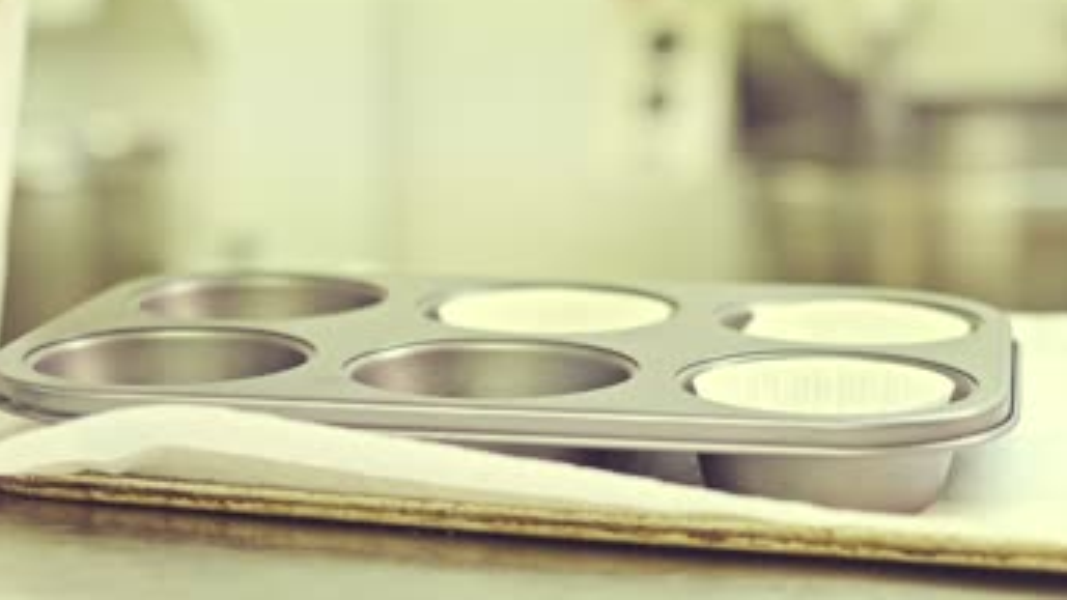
Longest side of the metal muffin tin — how long?

26.5 centimeters

